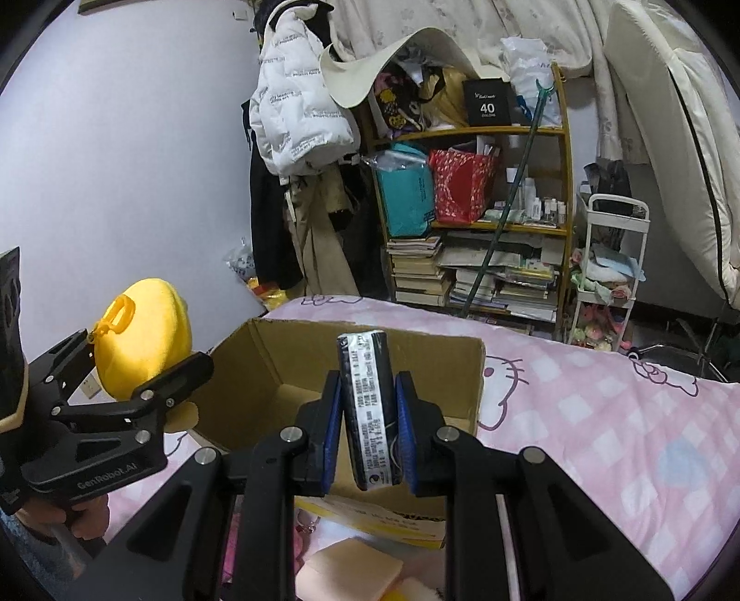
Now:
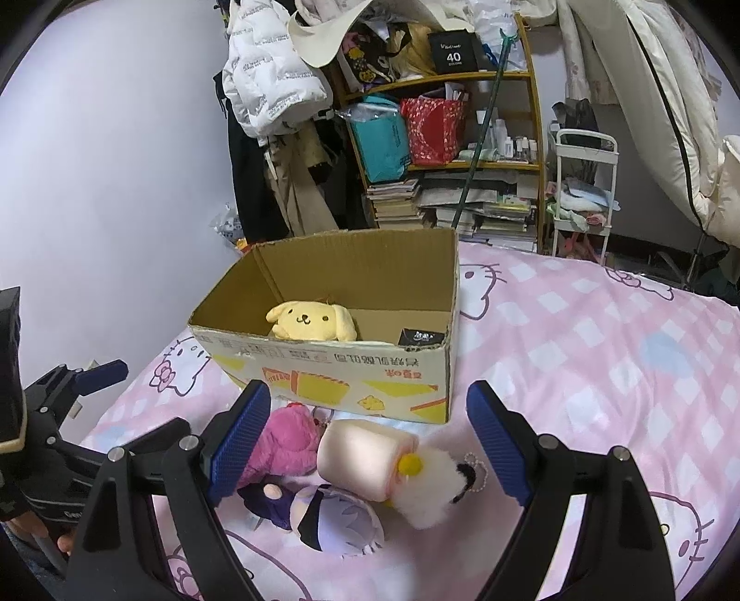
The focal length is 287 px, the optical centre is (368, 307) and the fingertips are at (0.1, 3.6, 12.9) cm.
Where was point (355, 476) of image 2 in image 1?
out of view
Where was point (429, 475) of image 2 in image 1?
out of view
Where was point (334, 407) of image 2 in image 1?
[322, 516]
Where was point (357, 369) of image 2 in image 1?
[348, 511]
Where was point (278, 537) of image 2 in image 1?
out of view
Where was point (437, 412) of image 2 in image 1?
[430, 544]
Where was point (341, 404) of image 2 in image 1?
[329, 518]
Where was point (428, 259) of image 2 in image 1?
[448, 367]
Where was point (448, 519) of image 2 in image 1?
out of view
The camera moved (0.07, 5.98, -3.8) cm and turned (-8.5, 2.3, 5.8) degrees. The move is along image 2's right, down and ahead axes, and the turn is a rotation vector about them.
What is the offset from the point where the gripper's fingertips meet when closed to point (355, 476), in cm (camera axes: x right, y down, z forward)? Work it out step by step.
Same point in image 1: out of view, so can't triangulate
Estimated depth ≈ 16.1 cm
Right of the camera ≈ -0.8 cm
Down from the camera ≈ 10.9 cm
Offset = (right, down, depth) - fingertips = (-0.8, 10.9, 16.1) - (0.1, 3.6, 12.9) = (-0.9, 7.3, 3.2) cm
Between the fingers? no
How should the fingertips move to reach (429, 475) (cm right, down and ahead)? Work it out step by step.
Same point in image 1: out of view, so can't triangulate
Estimated depth ≈ 16.0 cm
Right of the camera ≈ 4.0 cm
Down from the camera ≈ 11.0 cm
Offset = (right, down, depth) - fingertips = (4.0, 11.0, 16.0) - (0.1, 3.6, 12.9) = (3.9, 7.4, 3.1) cm
Between the fingers? no
